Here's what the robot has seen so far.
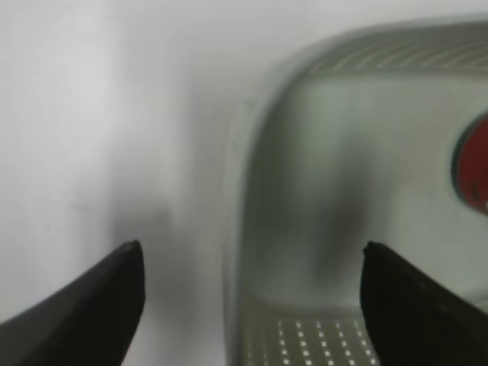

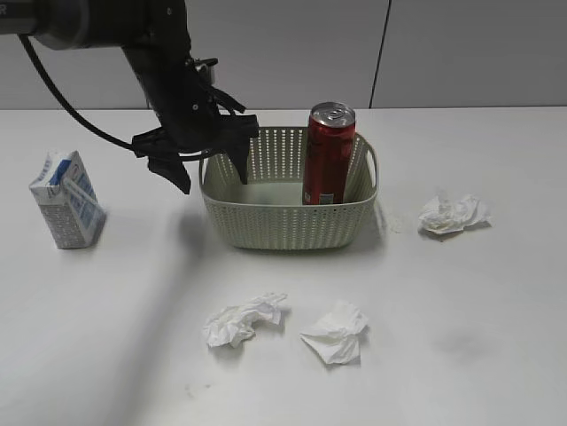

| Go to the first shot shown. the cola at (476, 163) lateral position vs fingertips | 105 millimeters right |
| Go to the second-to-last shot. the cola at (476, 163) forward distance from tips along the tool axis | 66 millimeters |
